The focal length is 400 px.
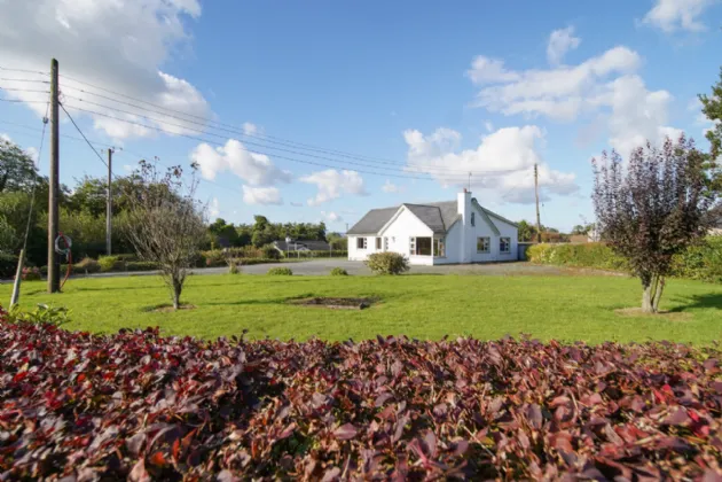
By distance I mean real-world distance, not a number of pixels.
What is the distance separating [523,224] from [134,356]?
6984 cm

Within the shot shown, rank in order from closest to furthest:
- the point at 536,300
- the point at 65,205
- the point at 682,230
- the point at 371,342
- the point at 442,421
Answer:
the point at 442,421
the point at 371,342
the point at 682,230
the point at 536,300
the point at 65,205

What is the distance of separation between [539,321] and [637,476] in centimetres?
776

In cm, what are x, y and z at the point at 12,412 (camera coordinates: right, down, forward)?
(-154, 76, 178)

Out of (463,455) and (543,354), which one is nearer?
(463,455)

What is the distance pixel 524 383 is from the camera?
7.18 feet

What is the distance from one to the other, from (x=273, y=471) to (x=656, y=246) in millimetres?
10669

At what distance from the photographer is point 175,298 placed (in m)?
10.5

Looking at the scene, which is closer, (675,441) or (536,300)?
(675,441)

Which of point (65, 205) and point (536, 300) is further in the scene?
point (65, 205)

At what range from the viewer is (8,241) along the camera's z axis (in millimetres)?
24203

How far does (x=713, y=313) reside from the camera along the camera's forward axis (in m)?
9.42

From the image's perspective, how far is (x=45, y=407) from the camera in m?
1.86

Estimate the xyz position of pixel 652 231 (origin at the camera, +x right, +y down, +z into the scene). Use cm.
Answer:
(674, -22, 929)

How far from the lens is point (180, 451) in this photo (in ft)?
4.67

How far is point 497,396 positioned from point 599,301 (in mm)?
11031

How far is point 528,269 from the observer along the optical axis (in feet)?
83.9

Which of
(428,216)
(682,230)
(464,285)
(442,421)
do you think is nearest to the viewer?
(442,421)

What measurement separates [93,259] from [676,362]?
3503 centimetres

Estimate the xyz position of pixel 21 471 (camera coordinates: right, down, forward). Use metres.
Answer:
(-1.16, 0.78, 1.37)

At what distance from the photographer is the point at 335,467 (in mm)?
1386

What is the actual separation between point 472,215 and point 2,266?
32.4 meters

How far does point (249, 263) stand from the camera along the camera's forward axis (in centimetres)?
3544
